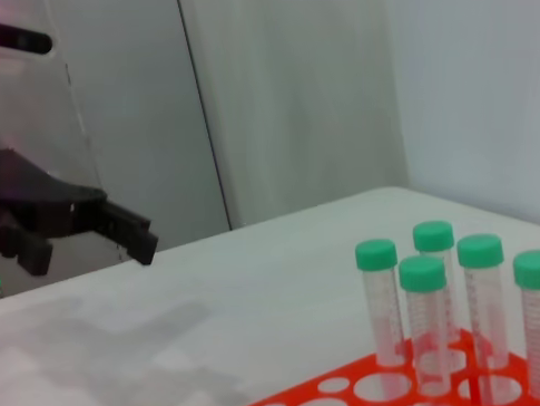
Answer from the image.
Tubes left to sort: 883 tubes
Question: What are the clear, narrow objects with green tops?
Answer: Capped test tubes

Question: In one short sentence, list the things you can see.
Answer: I can see several capped tubes, a red rack with round holes, a white table, pale walls or panels, and dark gripper fingers.

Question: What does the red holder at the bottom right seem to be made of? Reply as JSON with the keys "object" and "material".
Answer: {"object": "red holder", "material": "plastic"}

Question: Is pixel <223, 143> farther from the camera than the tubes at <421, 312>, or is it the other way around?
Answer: Pixel <223, 143>.

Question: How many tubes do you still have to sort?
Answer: 883 tubes

